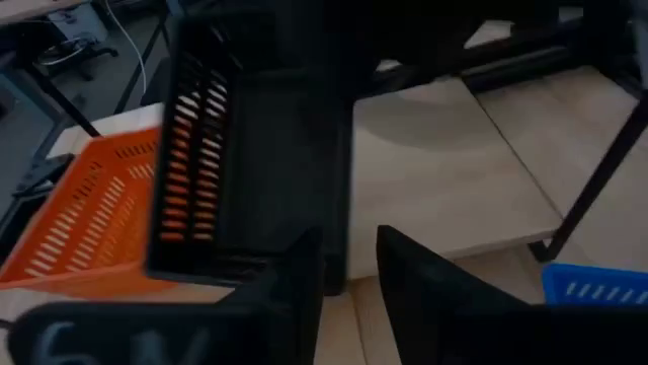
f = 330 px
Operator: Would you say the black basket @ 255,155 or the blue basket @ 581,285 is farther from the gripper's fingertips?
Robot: The blue basket
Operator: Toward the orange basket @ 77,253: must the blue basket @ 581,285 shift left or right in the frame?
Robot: Left
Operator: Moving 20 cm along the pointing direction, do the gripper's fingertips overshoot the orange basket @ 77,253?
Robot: Yes
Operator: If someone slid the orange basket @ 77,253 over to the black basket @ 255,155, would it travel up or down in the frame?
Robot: Up
